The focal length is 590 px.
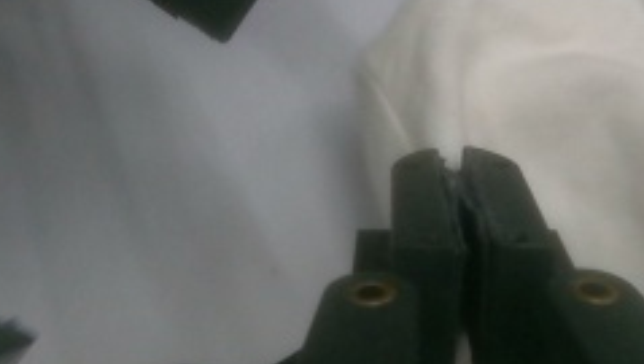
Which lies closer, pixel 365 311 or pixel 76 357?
pixel 365 311

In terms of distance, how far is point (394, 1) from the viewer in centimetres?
20.5

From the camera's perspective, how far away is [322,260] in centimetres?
15.5

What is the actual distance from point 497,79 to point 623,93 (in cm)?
2.7

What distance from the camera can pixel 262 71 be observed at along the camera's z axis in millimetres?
191

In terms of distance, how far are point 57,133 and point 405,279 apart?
142 mm

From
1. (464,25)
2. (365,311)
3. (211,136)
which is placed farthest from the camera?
(211,136)

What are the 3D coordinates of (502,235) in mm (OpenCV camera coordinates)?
(23, 7, 72)

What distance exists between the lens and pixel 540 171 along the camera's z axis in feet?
0.38

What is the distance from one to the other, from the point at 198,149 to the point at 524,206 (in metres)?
0.12

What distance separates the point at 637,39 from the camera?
136 mm

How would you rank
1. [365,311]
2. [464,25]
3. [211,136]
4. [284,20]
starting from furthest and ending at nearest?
[284,20]
[211,136]
[464,25]
[365,311]

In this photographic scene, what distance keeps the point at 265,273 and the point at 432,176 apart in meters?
0.07

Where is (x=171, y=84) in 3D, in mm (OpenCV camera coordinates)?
(-47, -31, 190)

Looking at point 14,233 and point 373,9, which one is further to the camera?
point 373,9

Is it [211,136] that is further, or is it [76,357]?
[211,136]

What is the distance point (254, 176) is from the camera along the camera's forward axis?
6.69 inches

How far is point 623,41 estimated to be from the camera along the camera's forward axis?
135 millimetres

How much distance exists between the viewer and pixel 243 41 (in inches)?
7.81

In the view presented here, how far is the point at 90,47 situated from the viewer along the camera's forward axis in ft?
0.66

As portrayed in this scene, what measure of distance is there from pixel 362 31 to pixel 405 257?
0.455ft

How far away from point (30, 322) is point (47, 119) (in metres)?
0.06

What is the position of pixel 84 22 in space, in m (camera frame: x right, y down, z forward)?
(-0.079, -0.054, 0.207)
